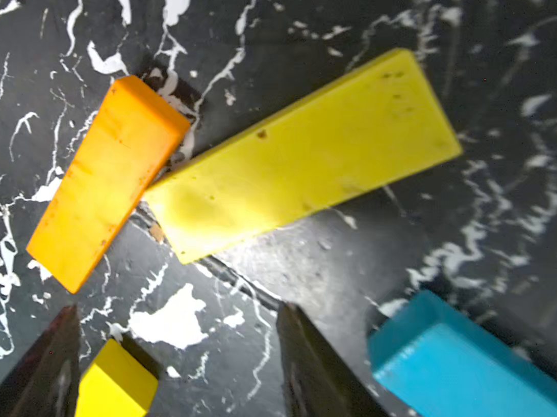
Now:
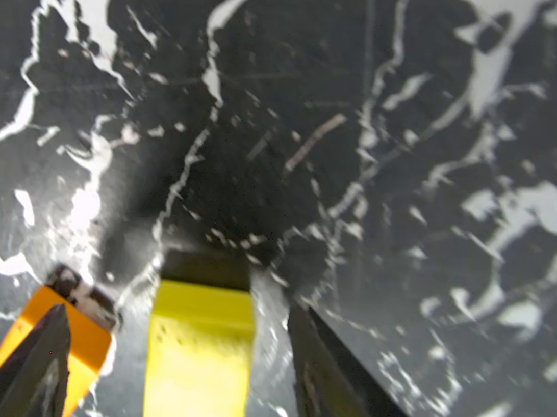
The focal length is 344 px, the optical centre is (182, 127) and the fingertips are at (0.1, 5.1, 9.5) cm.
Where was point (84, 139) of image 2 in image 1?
out of view
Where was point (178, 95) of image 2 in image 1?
out of view
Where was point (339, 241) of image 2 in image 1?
[433, 28]
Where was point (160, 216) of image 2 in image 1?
[245, 9]
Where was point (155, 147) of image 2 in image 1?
out of view
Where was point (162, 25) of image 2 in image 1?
out of view
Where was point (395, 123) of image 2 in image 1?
out of view
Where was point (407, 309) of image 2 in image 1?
[505, 108]
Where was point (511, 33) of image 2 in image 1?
out of view
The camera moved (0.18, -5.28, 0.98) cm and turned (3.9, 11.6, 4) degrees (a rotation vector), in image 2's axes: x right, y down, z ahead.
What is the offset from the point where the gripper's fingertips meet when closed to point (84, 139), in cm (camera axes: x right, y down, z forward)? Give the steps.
In image 1: out of view, so can't triangulate
Depth by eye ≈ 10.1 cm
Right of the camera = (x − centre x) × depth ÷ focal length = (84 − 182) × 10.1 ÷ 344 = -2.9 cm
Down from the camera = (y − centre y) × depth ÷ focal length = (139 − 127) × 10.1 ÷ 344 = 0.4 cm
Offset = (right, down, depth) − fingertips = (-2.9, 0.4, 10.1) − (0.1, 5.1, 9.5) = (-3.0, -4.7, 0.6) cm
Would closing now pinch that exact spot? no
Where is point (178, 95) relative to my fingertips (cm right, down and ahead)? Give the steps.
In image 1: out of view, so can't triangulate
Depth by eye ≈ 9.5 cm
Right of the camera = (x − centre x) × depth ÷ focal length = (178 − 182) × 9.5 ÷ 344 = -0.1 cm
Down from the camera = (y − centre y) × depth ÷ focal length = (95 − 127) × 9.5 ÷ 344 = -0.9 cm
Offset = (right, down, depth) − fingertips = (-0.1, -0.9, 9.5) − (0.1, 5.1, 9.5) = (-0.2, -6.0, 0.0) cm
Would closing now pinch that exact spot? no
